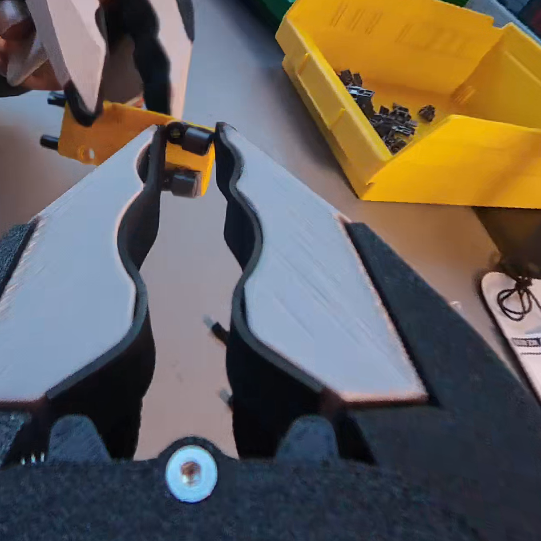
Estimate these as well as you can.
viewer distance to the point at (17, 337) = 6.9 cm
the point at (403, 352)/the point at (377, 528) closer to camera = the point at (377, 528)
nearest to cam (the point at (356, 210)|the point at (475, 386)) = the point at (475, 386)
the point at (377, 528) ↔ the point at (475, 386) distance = 2.8 cm
